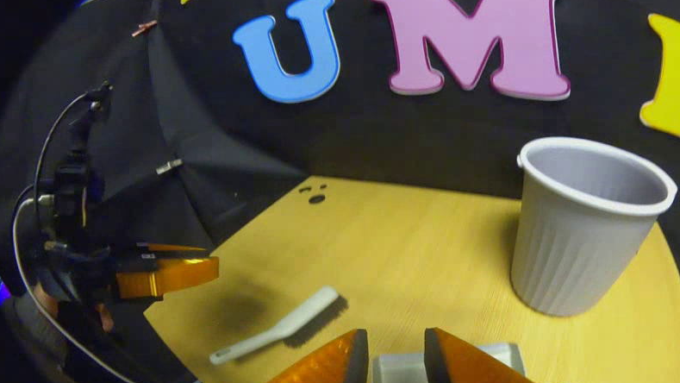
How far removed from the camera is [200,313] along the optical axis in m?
0.505

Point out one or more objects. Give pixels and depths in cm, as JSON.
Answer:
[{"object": "ribbed white garbage bin", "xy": [581, 229], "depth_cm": 20.5}, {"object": "broom", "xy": [280, 327], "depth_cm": 35.2}]

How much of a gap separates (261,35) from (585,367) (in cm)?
103.2

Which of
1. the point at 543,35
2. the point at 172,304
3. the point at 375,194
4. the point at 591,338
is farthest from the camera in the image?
the point at 375,194

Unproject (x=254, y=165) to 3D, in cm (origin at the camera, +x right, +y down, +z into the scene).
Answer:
(-31.1, -11.0, 96.4)

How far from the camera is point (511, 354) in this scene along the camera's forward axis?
25.4 cm

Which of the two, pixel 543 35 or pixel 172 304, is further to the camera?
pixel 172 304

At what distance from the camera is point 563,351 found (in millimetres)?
223

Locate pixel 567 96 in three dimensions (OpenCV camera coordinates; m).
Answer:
(0.407, -0.222, 0.356)

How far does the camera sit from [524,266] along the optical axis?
0.317 metres

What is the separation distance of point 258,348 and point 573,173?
64.7cm

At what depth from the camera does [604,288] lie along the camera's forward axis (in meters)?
0.219

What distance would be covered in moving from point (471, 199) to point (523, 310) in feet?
1.263

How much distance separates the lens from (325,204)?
81.8 cm

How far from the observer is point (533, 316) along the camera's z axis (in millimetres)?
302

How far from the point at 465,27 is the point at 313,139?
54.8 cm

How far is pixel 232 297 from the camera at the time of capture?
0.532 metres

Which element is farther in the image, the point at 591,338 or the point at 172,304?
the point at 172,304
